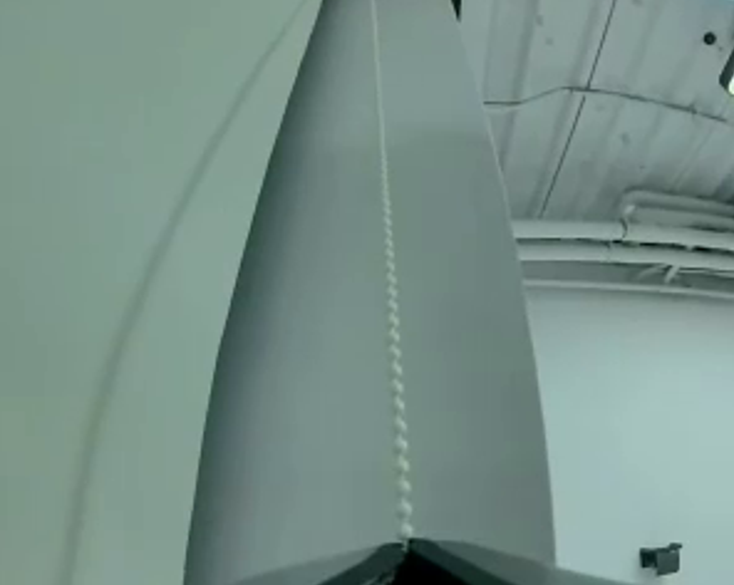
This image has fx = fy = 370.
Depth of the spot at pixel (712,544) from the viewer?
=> Around 1.115 m.
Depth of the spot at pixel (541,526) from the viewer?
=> Around 0.155 m.
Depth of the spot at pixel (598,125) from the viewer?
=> Around 1.517 m.
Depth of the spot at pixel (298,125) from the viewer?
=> Around 0.358 m.
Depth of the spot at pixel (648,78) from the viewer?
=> Around 1.284 m.
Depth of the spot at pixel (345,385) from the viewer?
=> Around 0.210 m.
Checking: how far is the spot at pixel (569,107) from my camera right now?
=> That's 1.485 m.
